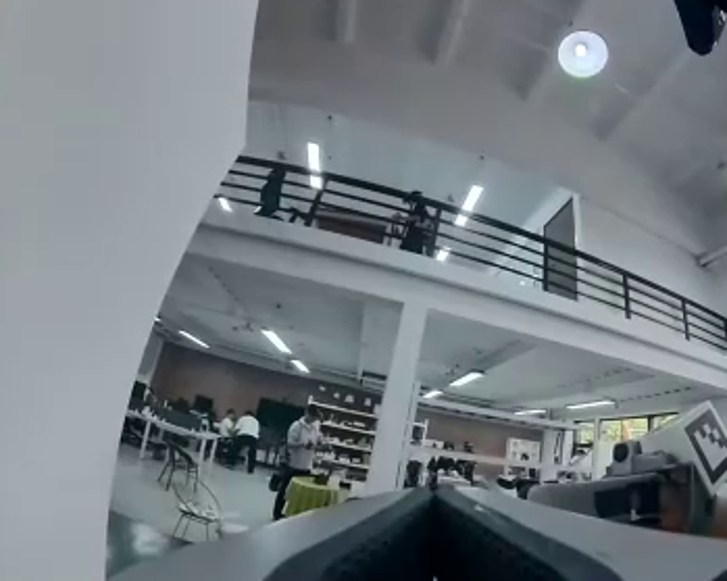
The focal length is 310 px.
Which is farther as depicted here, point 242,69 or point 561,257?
point 561,257

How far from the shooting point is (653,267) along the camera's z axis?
3.470 meters

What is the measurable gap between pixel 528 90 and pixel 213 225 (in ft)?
14.338

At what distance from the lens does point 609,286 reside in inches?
125.71

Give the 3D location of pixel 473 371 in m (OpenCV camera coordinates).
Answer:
(1.591, 1.171, 4.253)

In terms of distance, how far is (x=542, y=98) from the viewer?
12.237 ft

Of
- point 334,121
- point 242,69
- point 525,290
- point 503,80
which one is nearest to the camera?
point 242,69

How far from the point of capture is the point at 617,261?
3.497m

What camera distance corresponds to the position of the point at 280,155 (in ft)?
18.298

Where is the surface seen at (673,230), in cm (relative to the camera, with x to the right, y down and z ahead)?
(487.0, -119.1, 360.3)

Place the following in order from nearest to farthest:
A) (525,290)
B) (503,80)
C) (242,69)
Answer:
1. (242,69)
2. (525,290)
3. (503,80)

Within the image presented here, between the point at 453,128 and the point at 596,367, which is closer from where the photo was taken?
the point at 596,367

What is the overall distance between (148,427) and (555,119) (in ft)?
25.716

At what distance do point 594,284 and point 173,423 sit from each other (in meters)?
6.542

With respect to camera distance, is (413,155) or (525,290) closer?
(525,290)

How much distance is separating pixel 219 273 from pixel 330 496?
8.974ft

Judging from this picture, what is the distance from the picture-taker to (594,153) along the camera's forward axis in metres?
3.793

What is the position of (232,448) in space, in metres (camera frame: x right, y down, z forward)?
(-2.471, 2.771, 5.189)

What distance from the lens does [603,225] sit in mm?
3739

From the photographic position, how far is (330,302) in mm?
3417

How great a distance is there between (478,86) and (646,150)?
2.707 meters

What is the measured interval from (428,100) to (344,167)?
201.1cm

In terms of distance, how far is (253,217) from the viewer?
297.3 centimetres
